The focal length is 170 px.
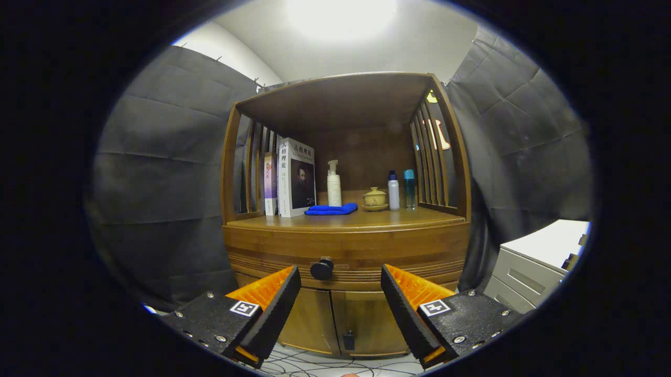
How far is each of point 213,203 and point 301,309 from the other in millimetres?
848

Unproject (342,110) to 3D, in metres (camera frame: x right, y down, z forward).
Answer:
(0.009, -0.316, 0.496)

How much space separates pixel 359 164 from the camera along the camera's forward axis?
65.8 centimetres

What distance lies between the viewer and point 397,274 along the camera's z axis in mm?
123

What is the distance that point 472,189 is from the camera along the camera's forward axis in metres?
0.925

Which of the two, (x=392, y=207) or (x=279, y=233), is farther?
(x=392, y=207)

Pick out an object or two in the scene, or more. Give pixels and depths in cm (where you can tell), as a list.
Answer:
- wooden cabinet (346, 246): 29.7 cm
- round dark knob (321, 269): 26.2 cm
- white pump bottle (333, 184): 56.7 cm
- countertop (367, 219)
- folded blue cloth (331, 209): 51.2 cm
- small lidded ceramic cup (375, 198): 52.3 cm

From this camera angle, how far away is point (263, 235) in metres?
0.330

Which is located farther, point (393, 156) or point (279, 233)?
point (393, 156)

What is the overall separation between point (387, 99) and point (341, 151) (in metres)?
0.314

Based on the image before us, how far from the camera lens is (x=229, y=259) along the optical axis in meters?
0.351

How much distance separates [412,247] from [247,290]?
270 millimetres

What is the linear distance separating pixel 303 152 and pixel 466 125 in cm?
119.3

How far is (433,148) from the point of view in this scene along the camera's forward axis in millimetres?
394

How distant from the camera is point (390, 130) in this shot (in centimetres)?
63.1

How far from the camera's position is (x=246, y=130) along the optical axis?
3.381ft

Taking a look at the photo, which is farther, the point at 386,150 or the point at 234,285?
the point at 234,285

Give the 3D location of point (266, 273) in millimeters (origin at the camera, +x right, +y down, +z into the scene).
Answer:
(-166, 202, 328)
